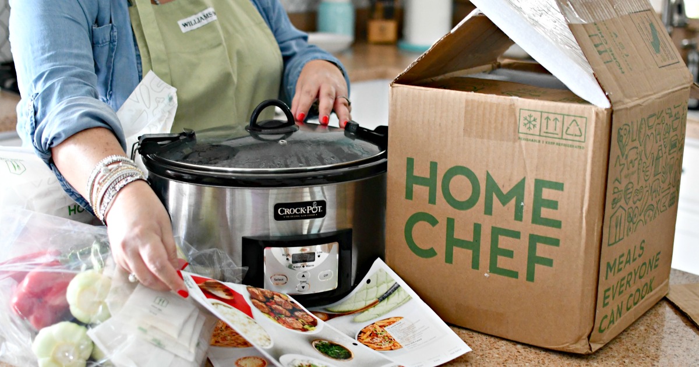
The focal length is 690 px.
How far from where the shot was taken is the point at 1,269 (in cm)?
74

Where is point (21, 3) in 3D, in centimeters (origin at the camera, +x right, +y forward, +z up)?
(-44, 92, 24)

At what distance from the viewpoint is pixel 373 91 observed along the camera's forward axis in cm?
258

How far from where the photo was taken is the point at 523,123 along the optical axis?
2.51 ft

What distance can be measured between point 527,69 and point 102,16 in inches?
25.1

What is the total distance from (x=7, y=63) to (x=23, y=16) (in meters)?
1.48

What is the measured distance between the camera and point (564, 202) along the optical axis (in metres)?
0.76

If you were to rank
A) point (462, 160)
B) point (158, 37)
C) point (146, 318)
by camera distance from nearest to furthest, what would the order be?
point (146, 318)
point (462, 160)
point (158, 37)

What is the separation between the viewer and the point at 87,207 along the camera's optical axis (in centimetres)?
95

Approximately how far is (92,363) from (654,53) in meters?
0.73

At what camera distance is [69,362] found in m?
0.68

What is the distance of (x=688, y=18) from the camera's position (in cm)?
252

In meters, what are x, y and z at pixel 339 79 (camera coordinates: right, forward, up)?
(-0.02, 1.26, 0.19)

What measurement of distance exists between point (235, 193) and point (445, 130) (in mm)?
258

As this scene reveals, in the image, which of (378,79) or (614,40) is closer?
(614,40)

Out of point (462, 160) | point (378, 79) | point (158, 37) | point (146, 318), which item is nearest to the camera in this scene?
point (146, 318)

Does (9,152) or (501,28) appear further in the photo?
(9,152)

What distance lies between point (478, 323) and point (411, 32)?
2385mm

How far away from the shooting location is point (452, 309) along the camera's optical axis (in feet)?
2.84

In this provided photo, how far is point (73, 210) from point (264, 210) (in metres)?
0.33

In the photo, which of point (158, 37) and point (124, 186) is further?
point (158, 37)

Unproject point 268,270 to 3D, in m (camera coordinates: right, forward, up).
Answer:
(-0.10, 0.84, -0.11)

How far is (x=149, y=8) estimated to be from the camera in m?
1.10
